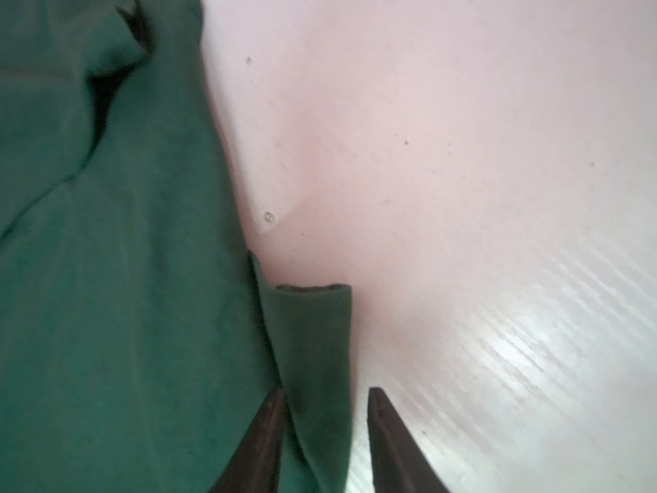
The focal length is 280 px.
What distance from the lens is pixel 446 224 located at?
108 mm

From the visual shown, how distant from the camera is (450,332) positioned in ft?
0.355

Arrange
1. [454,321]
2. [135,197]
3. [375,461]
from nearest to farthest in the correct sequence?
[375,461]
[454,321]
[135,197]

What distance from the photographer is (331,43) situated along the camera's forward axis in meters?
0.120

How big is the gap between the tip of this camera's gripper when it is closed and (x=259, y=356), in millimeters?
42

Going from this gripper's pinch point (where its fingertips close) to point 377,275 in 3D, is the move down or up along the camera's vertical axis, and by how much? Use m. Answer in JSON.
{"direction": "up", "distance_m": 0.039}

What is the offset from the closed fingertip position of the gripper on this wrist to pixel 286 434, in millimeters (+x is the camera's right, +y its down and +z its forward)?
(-14, 21, 17)

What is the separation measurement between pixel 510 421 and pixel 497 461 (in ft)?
0.050

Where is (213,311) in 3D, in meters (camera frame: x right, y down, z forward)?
(-0.053, 0.028, 0.126)

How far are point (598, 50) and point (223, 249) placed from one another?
15.7 cm

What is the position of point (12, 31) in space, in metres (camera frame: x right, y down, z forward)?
(-0.197, -0.127, 0.167)

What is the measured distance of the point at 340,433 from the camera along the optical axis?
11.4 centimetres

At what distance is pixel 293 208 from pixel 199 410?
97 mm

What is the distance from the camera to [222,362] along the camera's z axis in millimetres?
125

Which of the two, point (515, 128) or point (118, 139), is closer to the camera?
point (515, 128)

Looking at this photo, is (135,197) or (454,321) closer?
(454,321)

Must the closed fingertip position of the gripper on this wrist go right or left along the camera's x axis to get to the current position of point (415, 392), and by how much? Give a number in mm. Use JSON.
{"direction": "right", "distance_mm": 38}

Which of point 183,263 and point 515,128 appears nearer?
point 515,128

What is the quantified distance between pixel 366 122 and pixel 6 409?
9.60 inches

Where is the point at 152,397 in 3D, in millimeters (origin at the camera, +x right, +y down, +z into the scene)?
(-83, 66, 128)

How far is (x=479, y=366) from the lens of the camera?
106 mm

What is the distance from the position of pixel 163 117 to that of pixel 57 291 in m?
0.112

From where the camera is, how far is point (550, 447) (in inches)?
3.92

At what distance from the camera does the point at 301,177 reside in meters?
0.124

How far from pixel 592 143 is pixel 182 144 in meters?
0.163

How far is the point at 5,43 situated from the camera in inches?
6.61

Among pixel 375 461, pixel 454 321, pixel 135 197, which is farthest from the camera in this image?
pixel 135 197
